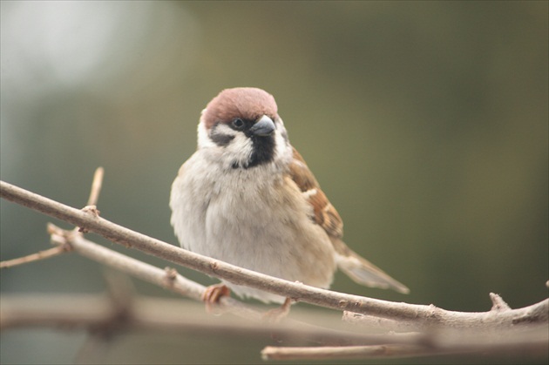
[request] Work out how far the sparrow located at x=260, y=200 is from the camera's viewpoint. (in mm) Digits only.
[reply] 301
